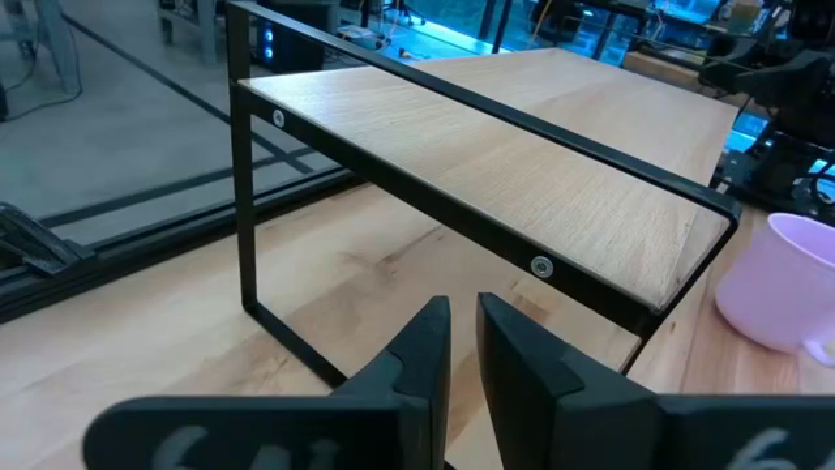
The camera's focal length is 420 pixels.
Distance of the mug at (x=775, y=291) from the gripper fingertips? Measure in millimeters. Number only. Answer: 354
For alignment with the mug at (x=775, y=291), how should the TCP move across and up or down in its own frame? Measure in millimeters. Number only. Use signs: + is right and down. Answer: [272, 97]
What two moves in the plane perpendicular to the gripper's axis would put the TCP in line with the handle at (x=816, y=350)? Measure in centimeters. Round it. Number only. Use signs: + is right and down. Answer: [33, 16]
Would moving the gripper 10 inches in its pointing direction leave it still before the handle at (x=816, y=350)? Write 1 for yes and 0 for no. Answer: 0
